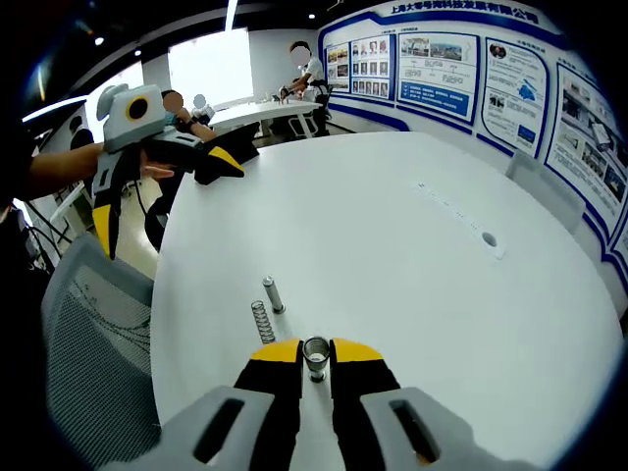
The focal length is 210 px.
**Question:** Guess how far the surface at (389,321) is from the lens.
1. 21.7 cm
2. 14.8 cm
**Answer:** 1

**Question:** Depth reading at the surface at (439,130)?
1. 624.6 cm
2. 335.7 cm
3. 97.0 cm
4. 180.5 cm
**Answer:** 4

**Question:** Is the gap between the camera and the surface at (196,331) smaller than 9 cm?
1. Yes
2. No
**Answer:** 2

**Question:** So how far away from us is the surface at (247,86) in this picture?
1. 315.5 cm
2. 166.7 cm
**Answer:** 1

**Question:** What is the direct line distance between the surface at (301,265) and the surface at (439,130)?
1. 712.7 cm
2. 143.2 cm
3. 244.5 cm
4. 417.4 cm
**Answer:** 3

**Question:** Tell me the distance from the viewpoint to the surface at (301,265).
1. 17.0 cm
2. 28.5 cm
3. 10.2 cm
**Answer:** 2

